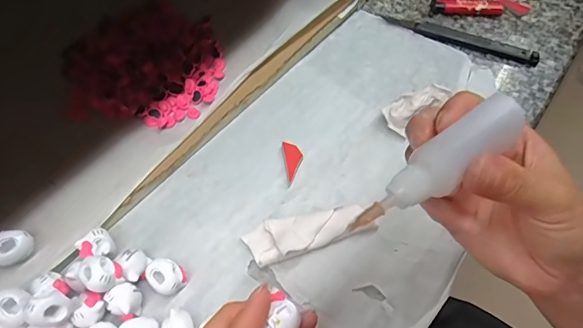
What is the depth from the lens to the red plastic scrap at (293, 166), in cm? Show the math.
Edges: (283, 141), (291, 184)
Physical size parallel to the image plane ≈ 3.6 cm
Size in pixels = sqrt((291 - 283)^2 + (184 - 141)^2) = 44 px
Focal length ≈ 430 px
Distance = focal length * physical size / size in pixels = 430 * 3.6 / 44 = 35.2 cm
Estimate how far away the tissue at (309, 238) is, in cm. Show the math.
Edges: (247, 246), (365, 208)
Physical size parallel to the image plane ≈ 9.1 cm
Size in pixels = sqrt((365 - 247)^2 + (246 - 208)^2) = 124 px
Distance = focal length * physical size / size in pixels = 430 * 9.1 / 124 = 31.6 cm
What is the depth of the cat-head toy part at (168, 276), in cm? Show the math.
Edges: (144, 277), (187, 277)
Physical size parallel to the image plane ≈ 2.9 cm
Size in pixels = 187 - 144 = 43 px
Distance = focal length * physical size / size in pixels = 430 * 2.9 / 43 = 29.0 cm
